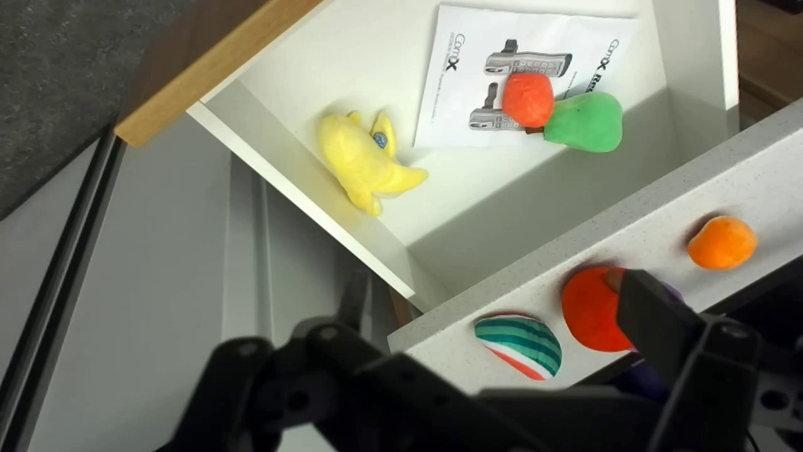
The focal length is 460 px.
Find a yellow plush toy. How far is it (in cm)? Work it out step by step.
Pixel: (358, 151)
Endpoints: (338, 115), (394, 193)
Span in pixels = sqrt((394 - 338)^2 + (193 - 115)^2) = 96 px
Real span: about 10.3 cm
Depth = focal length * real span / span in pixels = 460 * 10.3 / 96 = 49.4 cm
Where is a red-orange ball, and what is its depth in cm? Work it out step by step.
Pixel: (528, 99)
Endpoints: (528, 73), (528, 127)
Span in pixels = 127 - 73 = 54 px
Real span: about 5.4 cm
Depth = focal length * real span / span in pixels = 460 * 5.4 / 54 = 46.0 cm
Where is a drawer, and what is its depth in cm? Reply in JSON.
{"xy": [519, 214], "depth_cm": 60.4}
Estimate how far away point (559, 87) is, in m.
0.51
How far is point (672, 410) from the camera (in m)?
0.08
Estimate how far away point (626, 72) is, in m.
0.52
